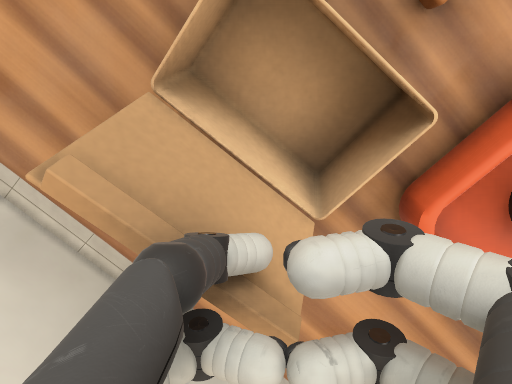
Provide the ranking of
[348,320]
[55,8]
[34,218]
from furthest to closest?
[34,218], [348,320], [55,8]

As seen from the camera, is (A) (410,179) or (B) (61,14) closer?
(B) (61,14)

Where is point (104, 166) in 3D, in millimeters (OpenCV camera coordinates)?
(-63, -11, 137)

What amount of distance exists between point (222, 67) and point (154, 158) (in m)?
0.111

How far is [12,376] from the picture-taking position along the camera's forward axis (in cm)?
79.3

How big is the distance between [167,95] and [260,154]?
6.8cm

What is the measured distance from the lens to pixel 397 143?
0.187 m

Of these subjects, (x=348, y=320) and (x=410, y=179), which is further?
(x=348, y=320)

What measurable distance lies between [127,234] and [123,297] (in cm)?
6.1

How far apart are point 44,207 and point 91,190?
124.0 cm

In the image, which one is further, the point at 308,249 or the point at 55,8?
the point at 55,8

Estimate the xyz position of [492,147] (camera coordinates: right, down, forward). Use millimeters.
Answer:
(159, -30, 223)

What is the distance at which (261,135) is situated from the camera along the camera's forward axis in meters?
0.245

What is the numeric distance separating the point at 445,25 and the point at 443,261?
22.2cm

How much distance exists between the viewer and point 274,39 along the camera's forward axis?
0.224 m

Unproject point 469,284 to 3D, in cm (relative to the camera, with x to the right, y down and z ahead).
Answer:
(4.7, 2.0, 7.3)

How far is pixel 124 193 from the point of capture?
0.124 meters

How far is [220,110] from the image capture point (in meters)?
0.225

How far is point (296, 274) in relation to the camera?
83 mm

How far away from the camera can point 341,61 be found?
0.737 feet

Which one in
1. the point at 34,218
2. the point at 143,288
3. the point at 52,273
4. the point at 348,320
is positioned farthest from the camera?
the point at 34,218

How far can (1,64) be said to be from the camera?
0.244 metres

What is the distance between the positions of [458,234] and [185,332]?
25.7 cm
